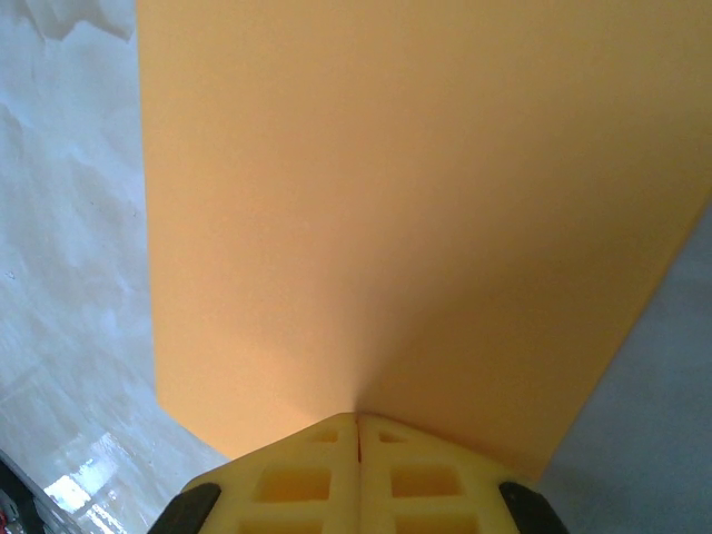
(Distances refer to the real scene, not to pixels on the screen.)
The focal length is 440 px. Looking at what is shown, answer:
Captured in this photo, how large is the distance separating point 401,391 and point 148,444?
121 mm

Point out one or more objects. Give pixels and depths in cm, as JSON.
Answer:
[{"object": "orange sheet", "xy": [389, 200], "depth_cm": 7.0}]

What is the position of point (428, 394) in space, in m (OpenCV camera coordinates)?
(0.013, 0.022, 0.079)

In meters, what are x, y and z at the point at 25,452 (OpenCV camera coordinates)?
(-0.205, 0.112, 0.268)

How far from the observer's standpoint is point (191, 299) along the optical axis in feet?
0.361

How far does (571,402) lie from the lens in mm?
65

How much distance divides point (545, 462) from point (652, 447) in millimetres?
16

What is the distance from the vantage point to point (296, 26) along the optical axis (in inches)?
2.67

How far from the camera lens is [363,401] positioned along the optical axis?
8.9 cm

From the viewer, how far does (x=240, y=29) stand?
0.242ft

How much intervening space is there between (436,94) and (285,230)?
0.126 ft

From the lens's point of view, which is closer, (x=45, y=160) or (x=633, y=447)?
(x=633, y=447)

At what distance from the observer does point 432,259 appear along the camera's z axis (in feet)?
0.228

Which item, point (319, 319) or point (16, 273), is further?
point (16, 273)

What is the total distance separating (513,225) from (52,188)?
13.4 centimetres

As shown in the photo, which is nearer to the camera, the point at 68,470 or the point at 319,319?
the point at 319,319

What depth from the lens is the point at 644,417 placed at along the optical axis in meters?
0.060

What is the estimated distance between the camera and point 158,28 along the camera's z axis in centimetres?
8.4
